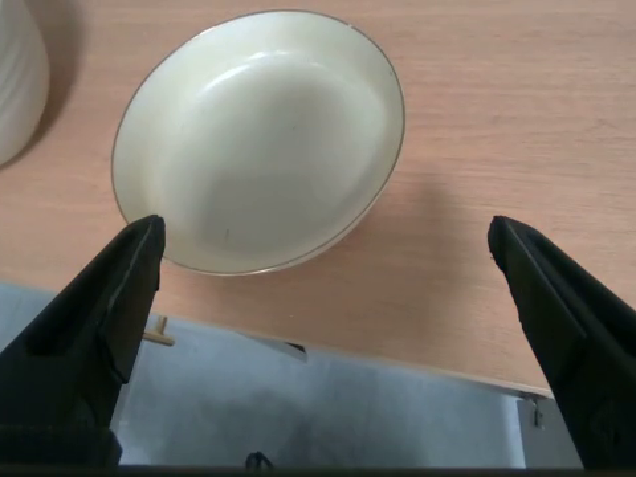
<question>At what distance from the camera does point (553, 167) appear (cm)? Format: JSON</question>
<answer>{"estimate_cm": 21.0}</answer>
<question>What's the z-distance of point (206, 141) from the camera (cm)? Format: JSON</question>
<answer>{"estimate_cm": 24.4}</answer>
<question>How far away from the viewer does point (195, 146) sit (cm)? Format: JSON</question>
<answer>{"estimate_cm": 24.3}</answer>
<question>Point (432, 339) — depth (cm)? Format: JSON</question>
<answer>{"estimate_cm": 18.6}</answer>
<question>How far from the camera would you say point (414, 68) is (cm)? Format: JSON</question>
<answer>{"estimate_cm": 25.2}</answer>
<question>How far do you reckon point (432, 339) is from point (414, 68) (cm)? Format: JSON</question>
<answer>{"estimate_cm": 15.6}</answer>
<question>Which one's nearer, point (451, 54) or point (170, 391)? Format: JSON</question>
<answer>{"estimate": "point (451, 54)"}</answer>
